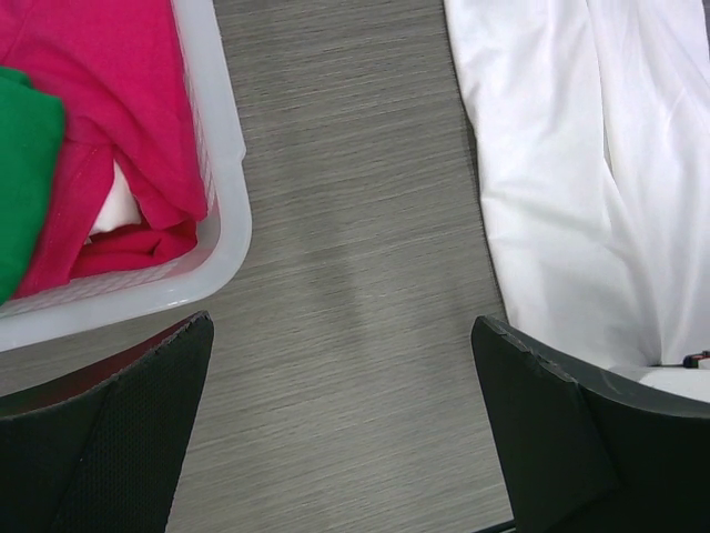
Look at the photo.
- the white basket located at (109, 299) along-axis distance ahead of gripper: 3.3 centimeters
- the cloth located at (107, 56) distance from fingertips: 17.9 centimeters
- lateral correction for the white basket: Left
